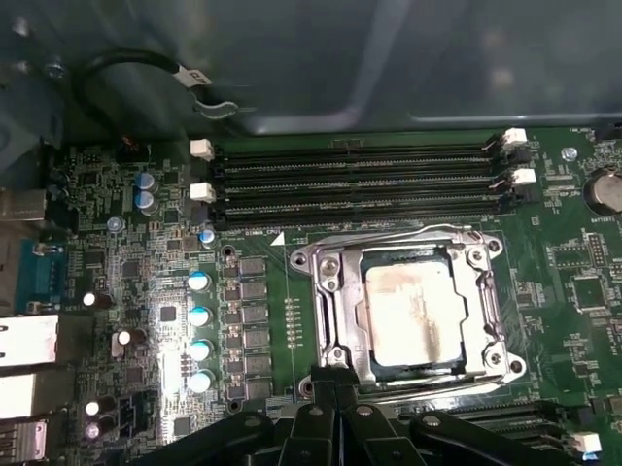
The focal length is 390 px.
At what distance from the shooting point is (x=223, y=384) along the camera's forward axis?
164mm

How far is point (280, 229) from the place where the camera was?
0.181 m

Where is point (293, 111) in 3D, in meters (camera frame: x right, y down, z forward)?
(-0.009, -0.061, 0.184)

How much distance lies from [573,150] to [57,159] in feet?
0.857

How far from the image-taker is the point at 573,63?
158 mm

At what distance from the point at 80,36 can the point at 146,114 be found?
45 mm

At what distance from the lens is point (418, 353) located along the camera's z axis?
0.166 metres

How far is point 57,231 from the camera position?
0.166 metres

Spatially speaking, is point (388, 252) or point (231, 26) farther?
point (388, 252)

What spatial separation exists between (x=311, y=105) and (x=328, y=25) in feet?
0.159

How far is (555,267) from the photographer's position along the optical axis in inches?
7.43

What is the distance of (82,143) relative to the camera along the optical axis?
0.603ft

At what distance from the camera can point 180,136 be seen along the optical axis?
0.188 metres

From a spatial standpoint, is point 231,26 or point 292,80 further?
point 292,80

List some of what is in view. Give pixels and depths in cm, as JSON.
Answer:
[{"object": "cpu", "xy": [410, 313], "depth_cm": 17.0}]

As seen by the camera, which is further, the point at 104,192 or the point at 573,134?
the point at 573,134

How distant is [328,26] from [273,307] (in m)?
0.115

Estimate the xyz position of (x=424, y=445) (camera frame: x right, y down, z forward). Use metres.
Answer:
(0.032, 0.058, 0.106)
